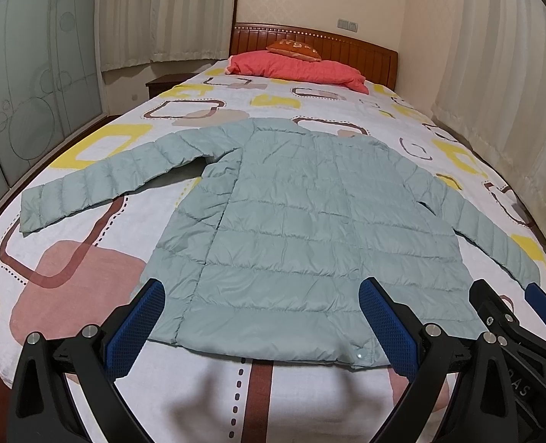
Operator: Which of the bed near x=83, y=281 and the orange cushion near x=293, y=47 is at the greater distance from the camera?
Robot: orange cushion
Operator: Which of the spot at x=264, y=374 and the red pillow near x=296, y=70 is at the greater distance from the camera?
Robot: red pillow near x=296, y=70
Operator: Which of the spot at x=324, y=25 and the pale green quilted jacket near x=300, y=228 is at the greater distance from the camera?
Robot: spot at x=324, y=25
